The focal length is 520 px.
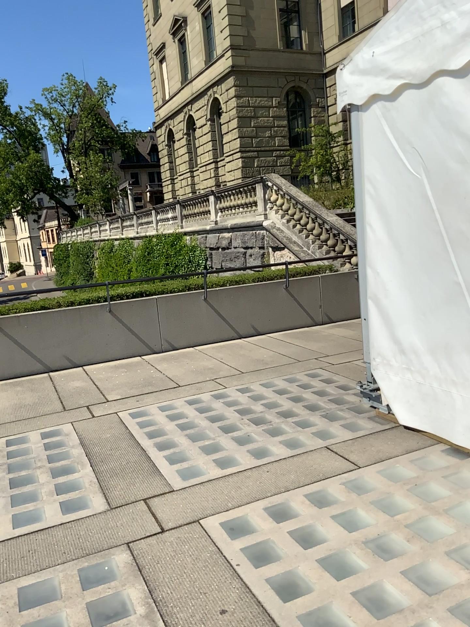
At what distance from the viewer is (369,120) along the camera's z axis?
375 centimetres

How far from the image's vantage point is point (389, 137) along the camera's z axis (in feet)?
11.8

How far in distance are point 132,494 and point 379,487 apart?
1.51 metres

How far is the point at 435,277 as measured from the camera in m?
3.43

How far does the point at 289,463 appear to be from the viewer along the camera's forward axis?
349 centimetres

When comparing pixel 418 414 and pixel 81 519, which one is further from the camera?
pixel 418 414

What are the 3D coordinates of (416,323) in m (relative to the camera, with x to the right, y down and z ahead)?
(1.29, 0.12, 3.67)

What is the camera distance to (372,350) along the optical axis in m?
4.07

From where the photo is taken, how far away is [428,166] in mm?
3328

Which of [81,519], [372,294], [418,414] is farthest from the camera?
[372,294]

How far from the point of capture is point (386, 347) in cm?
395

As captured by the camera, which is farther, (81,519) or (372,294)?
(372,294)

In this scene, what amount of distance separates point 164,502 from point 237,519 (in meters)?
0.51

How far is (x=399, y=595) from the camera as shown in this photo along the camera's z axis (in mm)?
2172

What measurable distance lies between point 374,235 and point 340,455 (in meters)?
1.64

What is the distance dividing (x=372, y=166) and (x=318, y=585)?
282 cm

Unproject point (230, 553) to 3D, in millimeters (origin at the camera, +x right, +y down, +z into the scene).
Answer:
(-19, 1210, 2545)

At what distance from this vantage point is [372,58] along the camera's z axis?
363 centimetres

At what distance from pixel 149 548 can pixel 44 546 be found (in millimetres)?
567

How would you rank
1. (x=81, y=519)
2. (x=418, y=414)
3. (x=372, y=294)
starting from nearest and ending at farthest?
(x=81, y=519) < (x=418, y=414) < (x=372, y=294)

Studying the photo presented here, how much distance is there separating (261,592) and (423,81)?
306 cm

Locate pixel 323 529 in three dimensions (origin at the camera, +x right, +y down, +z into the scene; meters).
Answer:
(0.46, 1.14, 2.66)
